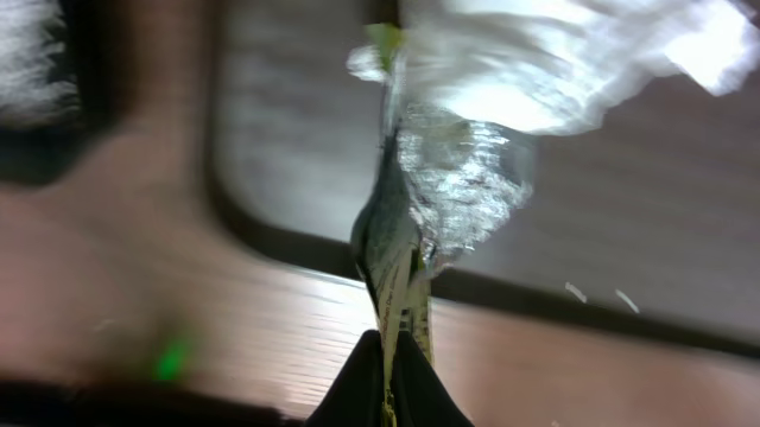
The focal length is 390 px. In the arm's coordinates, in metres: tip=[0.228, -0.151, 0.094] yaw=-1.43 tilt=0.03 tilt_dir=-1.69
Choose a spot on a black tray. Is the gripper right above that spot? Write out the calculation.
Black tray: at (637, 224)
Spot straight below the gripper: (376, 187)
Error right in the picture ~ 0.136 m
Error up in the picture ~ -0.019 m
Picture right, in the arm's axes = (cos(yaw), sin(yaw)) = (cos(-1.43), sin(-1.43)) = (0.140, -0.990)
Picture up, in the arm's axes = (-sin(yaw), cos(yaw)) = (0.990, 0.140)
Move = error right * picture right + error up * picture up = 0.136 * (0.140, -0.990) + (-0.019) * (0.990, 0.140) = (0.000, -0.137) m
Goal = tip + move = (0.228, -0.151) + (0.000, -0.137) = (0.228, -0.288) m
Distance to move = sqrt(0.000**2 + (-0.137)**2) = 0.137 m
Lined up (within 0.02 m)? 0.137 >= 0.02, so no
